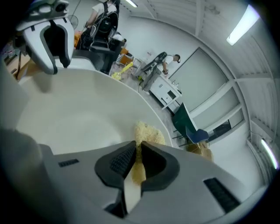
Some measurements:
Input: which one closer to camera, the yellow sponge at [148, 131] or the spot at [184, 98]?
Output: yellow sponge at [148, 131]
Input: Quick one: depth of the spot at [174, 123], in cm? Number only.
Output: 212.3
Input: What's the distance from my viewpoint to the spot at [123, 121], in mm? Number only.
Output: 170
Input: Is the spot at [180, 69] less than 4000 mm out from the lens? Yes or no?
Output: yes
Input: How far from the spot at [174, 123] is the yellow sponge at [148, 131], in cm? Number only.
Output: 236.3
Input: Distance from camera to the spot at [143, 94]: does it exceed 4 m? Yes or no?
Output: no
